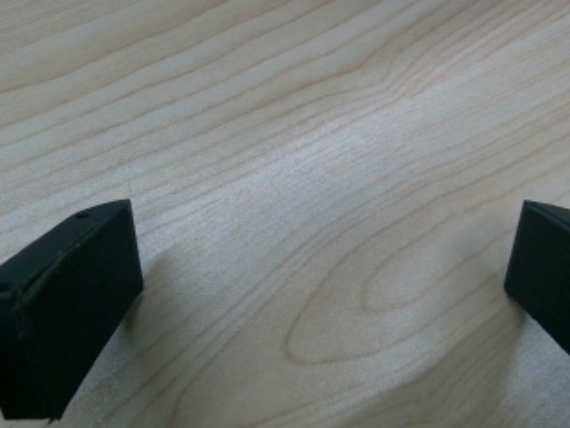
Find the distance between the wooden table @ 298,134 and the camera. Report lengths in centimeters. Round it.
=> Along the camera's viewing axis, the wooden table @ 298,134 is 8 centimeters out.
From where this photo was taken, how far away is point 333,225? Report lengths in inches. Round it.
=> The camera sees point 333,225 at a depth of 3 inches.
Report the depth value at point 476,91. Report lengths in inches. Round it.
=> Point 476,91 is at a depth of 3 inches.
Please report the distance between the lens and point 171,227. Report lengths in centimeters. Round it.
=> The depth of point 171,227 is 7 centimeters.
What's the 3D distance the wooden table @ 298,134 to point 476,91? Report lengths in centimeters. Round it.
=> Taking depth into account, the wooden table @ 298,134 and point 476,91 are 4 centimeters apart.
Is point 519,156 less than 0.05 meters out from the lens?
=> no
